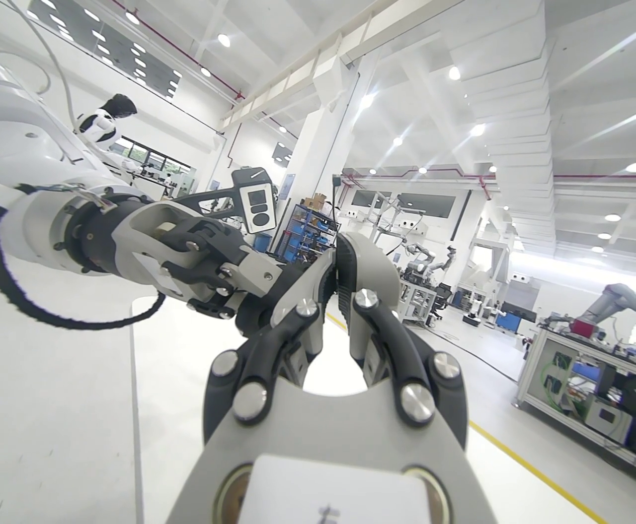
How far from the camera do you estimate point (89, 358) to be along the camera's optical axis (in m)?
0.322

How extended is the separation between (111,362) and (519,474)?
721 mm

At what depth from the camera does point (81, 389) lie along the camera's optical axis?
0.276m

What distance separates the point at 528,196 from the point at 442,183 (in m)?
2.210

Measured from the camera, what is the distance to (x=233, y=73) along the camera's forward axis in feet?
22.208

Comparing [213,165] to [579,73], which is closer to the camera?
[579,73]

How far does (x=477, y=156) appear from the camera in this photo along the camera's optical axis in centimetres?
544.1

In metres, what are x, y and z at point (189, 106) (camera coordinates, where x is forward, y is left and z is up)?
(7.119, 4.755, 4.451)

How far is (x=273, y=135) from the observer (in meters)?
7.640

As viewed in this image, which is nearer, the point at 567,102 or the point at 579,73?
the point at 579,73

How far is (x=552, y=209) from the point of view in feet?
18.515

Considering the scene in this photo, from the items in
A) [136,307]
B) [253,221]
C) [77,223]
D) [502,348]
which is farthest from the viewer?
[502,348]

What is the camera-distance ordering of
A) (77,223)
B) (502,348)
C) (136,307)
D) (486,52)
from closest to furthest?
(77,223), (136,307), (486,52), (502,348)

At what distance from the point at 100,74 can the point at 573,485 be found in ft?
35.570

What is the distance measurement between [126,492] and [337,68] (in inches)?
206.45

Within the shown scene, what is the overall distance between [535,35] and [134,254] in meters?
4.751

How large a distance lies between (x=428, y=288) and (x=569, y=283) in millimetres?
4879

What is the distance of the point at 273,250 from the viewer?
17.479 feet

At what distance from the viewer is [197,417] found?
0.294 metres

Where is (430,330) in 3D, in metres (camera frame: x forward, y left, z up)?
(4.414, -1.860, -1.702)

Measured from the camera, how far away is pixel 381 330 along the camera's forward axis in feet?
0.262

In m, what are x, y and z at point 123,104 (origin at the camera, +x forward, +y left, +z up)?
(2.112, 2.037, 1.345)

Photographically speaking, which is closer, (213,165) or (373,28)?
(373,28)
